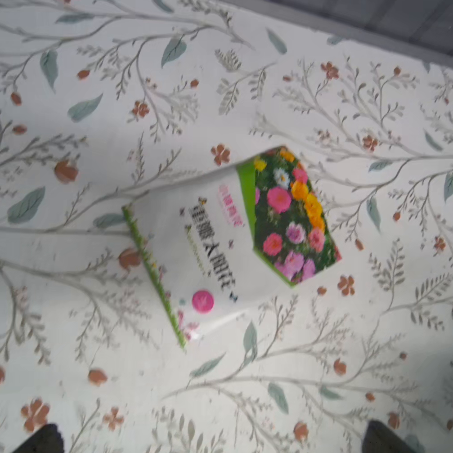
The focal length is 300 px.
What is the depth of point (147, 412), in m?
0.195
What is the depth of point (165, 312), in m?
0.211
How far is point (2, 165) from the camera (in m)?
0.207
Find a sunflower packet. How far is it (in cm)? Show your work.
Pixel: (232, 238)
Edge pixels: (149, 276), (319, 200)
Size in the image = sqrt((319 - 149)^2 + (276 - 200)^2) = 186 px
Actual size ≈ 14.8 cm
Distance = focal length * actual size / size in the image = 300 * 14.8 / 186 = 23.9 cm
